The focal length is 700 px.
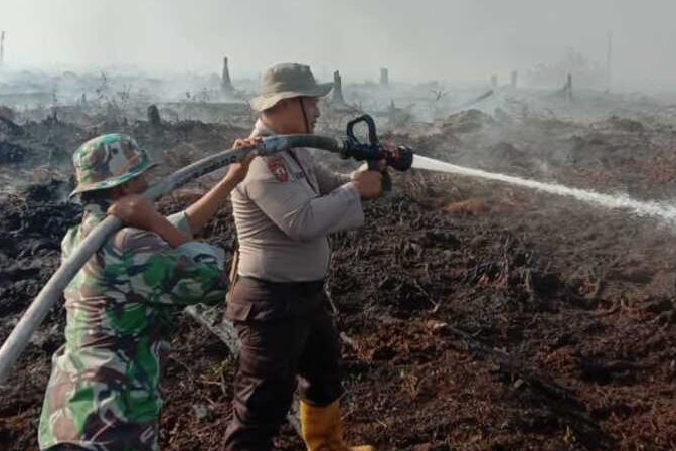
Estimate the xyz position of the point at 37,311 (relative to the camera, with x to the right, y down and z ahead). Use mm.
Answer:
(-968, 276, 2329)

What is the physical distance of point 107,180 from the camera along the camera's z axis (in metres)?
2.45

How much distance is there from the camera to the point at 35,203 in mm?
9512

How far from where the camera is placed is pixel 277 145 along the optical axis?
3057 mm

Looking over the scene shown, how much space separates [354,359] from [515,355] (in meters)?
1.31

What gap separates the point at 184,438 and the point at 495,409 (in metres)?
1.80

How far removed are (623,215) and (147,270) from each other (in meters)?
8.07

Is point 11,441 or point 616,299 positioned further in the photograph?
point 616,299

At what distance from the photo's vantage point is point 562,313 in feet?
20.4

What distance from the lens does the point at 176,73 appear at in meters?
71.7

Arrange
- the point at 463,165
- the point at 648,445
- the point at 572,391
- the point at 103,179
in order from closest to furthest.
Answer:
the point at 103,179 < the point at 648,445 < the point at 572,391 < the point at 463,165

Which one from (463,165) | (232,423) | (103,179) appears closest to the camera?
(103,179)

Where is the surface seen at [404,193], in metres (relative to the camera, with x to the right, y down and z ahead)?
(0.96, -0.46, 9.94)

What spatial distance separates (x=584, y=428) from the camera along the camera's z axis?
408 cm

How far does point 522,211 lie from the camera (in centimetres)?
962

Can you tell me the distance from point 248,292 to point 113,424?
92 cm

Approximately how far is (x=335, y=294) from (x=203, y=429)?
2.39 metres

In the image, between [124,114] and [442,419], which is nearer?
[442,419]

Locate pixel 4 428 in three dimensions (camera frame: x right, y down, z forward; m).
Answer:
(-1.92, 1.16, 4.19)

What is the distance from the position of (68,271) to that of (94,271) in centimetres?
10

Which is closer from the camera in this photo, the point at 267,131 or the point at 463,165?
the point at 267,131

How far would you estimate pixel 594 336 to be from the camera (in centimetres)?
565

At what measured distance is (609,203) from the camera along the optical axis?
9.83 m
